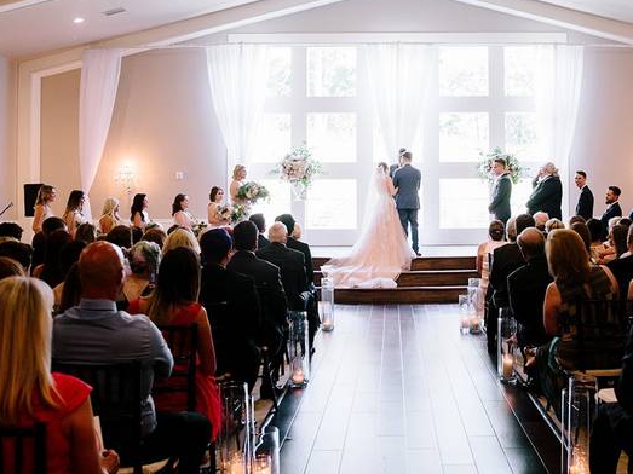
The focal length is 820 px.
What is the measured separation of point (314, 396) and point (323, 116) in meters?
9.78

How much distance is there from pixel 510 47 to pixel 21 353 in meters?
13.7

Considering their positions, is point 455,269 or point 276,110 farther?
point 276,110

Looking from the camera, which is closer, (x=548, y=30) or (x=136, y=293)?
(x=136, y=293)

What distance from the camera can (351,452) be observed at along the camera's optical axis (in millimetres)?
4640

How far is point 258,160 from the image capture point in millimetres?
15232

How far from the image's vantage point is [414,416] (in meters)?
5.31

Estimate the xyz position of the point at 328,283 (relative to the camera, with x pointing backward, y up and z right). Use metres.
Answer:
(-9.24, -0.52, 0.15)

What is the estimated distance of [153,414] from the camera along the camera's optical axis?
3.26 m

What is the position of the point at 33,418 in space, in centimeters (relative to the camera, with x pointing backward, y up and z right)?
(-219, -46, -71)

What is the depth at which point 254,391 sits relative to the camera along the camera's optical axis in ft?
20.2

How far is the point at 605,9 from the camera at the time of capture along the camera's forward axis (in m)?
12.8

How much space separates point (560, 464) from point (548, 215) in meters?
7.29

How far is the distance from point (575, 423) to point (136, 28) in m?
11.6

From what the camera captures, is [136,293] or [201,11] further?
[201,11]

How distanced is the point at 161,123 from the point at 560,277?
1111 cm

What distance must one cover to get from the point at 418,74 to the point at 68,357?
11.9 meters

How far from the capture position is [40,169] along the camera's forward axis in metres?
14.4

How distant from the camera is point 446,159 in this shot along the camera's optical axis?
14927mm

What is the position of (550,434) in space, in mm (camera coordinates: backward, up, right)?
(-4795, -1168, 1381)

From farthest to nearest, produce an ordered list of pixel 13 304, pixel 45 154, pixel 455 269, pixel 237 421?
1. pixel 45 154
2. pixel 455 269
3. pixel 237 421
4. pixel 13 304

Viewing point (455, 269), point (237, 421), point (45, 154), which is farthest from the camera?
point (45, 154)

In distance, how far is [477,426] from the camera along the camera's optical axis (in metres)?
5.04
